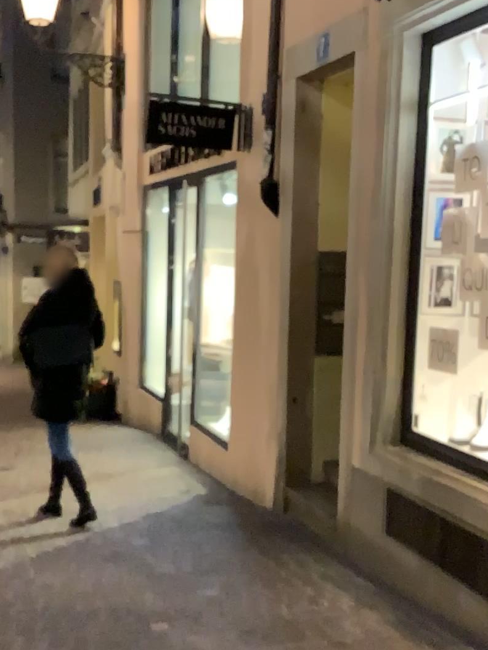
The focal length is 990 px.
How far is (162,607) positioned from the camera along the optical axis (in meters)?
4.35

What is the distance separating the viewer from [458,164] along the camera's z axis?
453 cm

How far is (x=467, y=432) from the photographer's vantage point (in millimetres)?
4716

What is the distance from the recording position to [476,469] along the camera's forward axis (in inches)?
173

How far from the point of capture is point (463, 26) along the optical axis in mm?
4428

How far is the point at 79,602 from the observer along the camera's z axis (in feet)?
14.5

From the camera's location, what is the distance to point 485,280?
452 cm
